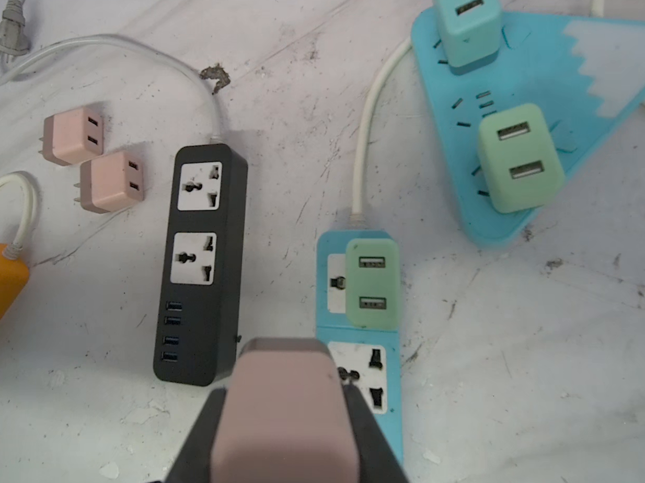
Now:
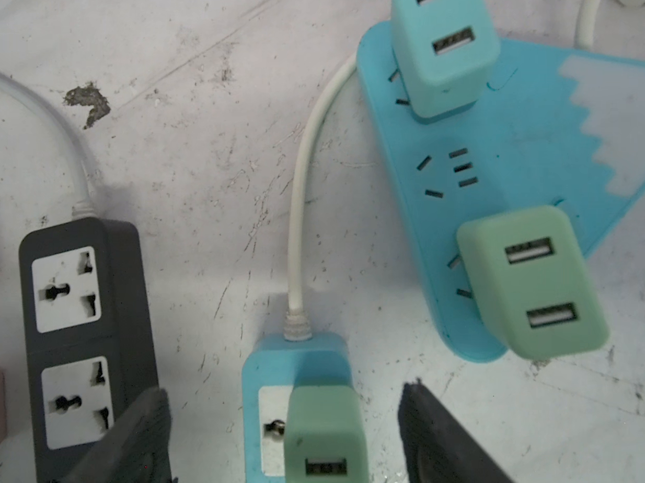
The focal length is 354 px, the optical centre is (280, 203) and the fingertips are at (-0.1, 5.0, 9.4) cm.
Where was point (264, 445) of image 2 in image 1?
[330, 292]
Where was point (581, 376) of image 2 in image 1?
[589, 276]
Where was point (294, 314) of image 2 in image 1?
[355, 215]
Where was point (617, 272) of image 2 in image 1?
[625, 197]
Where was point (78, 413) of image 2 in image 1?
[192, 265]
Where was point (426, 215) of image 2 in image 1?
[456, 140]
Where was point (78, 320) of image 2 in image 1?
[204, 207]
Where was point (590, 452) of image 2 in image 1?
[594, 336]
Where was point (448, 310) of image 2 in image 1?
[470, 205]
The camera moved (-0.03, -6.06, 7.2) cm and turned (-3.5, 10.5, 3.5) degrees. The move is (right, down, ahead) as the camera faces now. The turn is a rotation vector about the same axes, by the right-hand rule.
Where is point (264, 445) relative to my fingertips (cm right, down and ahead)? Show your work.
Match in image 1: (330, 292)
Lens distortion: small
Corrected for the turn = (330, 292) rotated by (3.5, -10.5, -3.5) degrees = (269, 267)
Shift in y = 267 - 445 = -178 px
Pixels from centre = 267 - 203 = 64 px
Depth = (focal length * move down - pixels from centre * move ahead) / shift = (354 * (-6.06) - 64 * 7.2) / (-178) = (-2145.24 - 460.8) / (-178) = -2606.04 / (-178) = 14.6 cm
Right of the camera: about -0.7 cm
Down from the camera: about 9.3 cm
From the fingertips = (right, down, depth) - fingertips = (-0.7, 9.3, 14.6) - (-0.1, 5.0, 9.4) = (-0.6, 4.3, 5.2) cm
Between the fingers? no
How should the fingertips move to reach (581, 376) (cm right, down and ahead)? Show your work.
Match in image 1: (589, 276)
Lens distortion: small
Corrected for the turn = (589, 276) rotated by (3.5, -10.5, -3.5) degrees = (490, 231)
Shift in y = 231 - 376 = -145 px
Pixels from centre = 231 - 203 = 28 px
Depth = (focal length * move down - pixels from centre * move ahead) / shift = (354 * (-6.06) - 28 * 7.2) / (-145) = (-2145.24 - 201.6) / (-145) = -2346.84 / (-145) = 16.2 cm
Right of the camera: about 13.8 cm
Down from the camera: about 7.5 cm
From the fingertips = (right, down, depth) - fingertips = (13.8, 7.5, 16.2) - (-0.1, 5.0, 9.4) = (13.9, 2.5, 6.8) cm
Between the fingers? no
